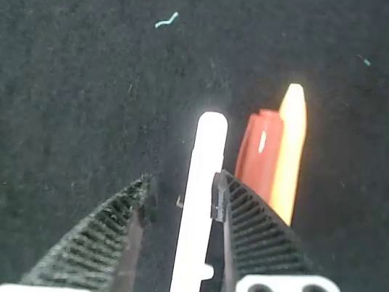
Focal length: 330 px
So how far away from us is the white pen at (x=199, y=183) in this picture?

13.0 centimetres.

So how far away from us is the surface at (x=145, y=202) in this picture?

11.4 centimetres.

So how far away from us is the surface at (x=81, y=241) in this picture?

9.2 centimetres.

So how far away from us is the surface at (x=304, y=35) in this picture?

12.8 centimetres.

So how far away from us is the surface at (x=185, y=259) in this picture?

13.5 centimetres.

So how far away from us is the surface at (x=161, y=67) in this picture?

12.7 centimetres.

